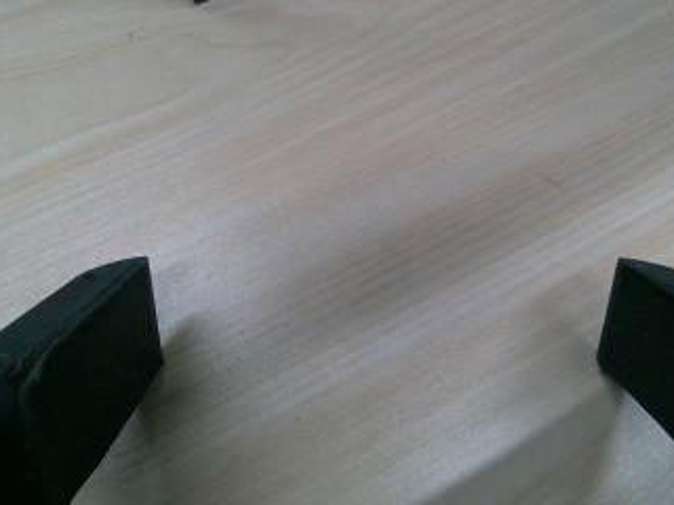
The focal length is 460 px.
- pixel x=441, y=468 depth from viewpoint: 8.9 cm
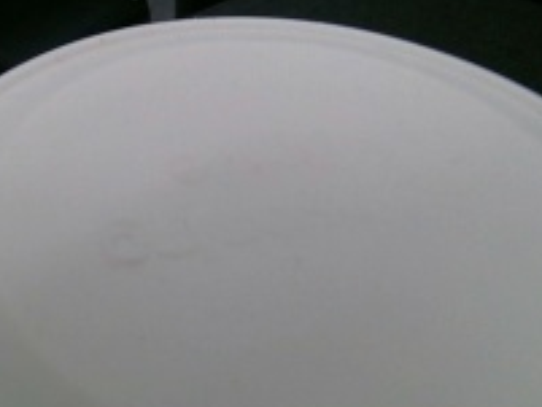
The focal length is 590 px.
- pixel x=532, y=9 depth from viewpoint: 37.5 cm
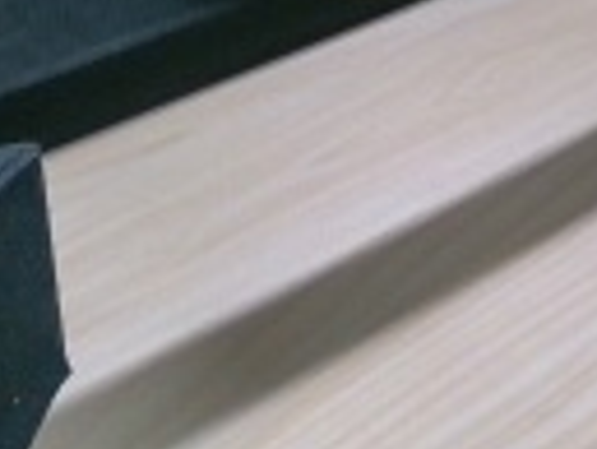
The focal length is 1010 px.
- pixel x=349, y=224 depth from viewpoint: 43.6 cm
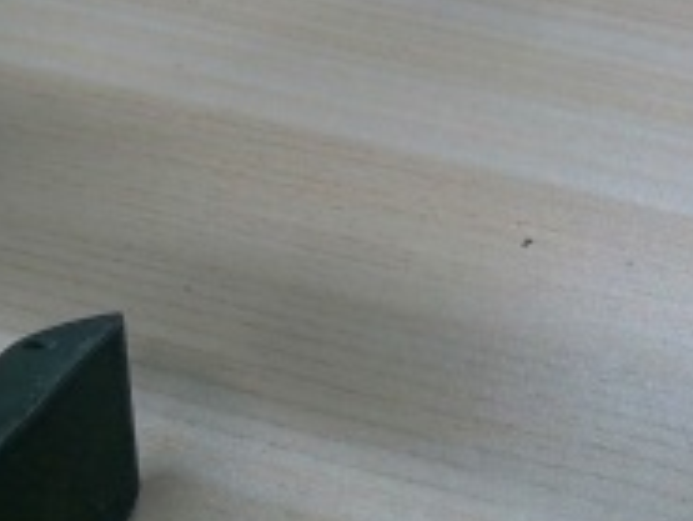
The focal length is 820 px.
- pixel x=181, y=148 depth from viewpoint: 13.0 cm
